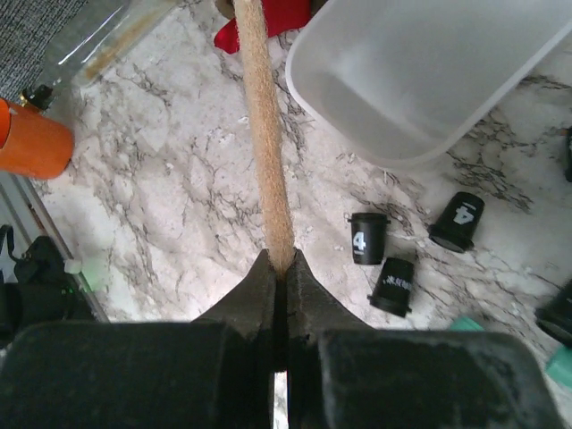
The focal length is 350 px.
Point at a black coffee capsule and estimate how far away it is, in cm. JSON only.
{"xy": [390, 297], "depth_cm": 27.2}
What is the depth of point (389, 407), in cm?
2.9
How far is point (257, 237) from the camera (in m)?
0.356
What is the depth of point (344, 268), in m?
0.320
